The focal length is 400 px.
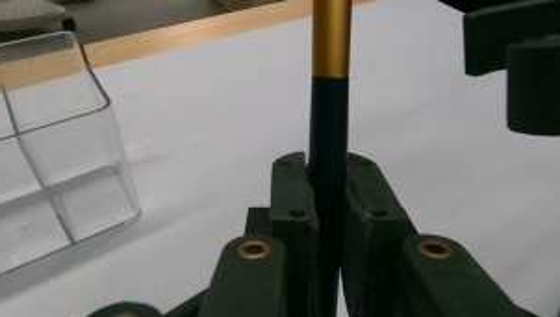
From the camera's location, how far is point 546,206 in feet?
0.897

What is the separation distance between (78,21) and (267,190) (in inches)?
72.17

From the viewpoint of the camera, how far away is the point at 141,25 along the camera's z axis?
1761mm

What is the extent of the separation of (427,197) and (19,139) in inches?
9.49

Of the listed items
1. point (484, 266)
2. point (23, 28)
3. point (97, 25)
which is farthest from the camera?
point (97, 25)

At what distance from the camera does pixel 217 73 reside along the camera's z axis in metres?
0.382

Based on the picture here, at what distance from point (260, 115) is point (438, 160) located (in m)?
0.145

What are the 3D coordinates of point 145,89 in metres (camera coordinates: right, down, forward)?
(-0.119, -0.061, 0.358)

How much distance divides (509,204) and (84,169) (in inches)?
10.57

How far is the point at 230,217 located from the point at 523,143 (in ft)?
0.800

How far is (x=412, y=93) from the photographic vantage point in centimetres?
37.2

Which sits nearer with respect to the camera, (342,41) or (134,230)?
(342,41)

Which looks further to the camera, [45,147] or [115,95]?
[115,95]

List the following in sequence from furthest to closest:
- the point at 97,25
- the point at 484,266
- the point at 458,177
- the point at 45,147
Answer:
the point at 97,25
the point at 458,177
the point at 484,266
the point at 45,147

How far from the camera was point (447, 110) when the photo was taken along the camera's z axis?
0.354 m

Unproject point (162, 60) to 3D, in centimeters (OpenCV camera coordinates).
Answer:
(-11.6, -9.7, 39.6)

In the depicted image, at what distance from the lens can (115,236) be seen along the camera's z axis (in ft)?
0.797

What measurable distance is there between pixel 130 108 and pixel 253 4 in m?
1.495

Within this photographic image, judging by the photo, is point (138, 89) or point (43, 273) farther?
point (138, 89)

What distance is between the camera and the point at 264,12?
0.537m

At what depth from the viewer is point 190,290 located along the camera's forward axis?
218 millimetres

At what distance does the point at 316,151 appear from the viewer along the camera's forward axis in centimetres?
7.9

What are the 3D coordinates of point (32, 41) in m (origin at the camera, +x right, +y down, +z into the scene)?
(-0.131, -0.062, 0.212)
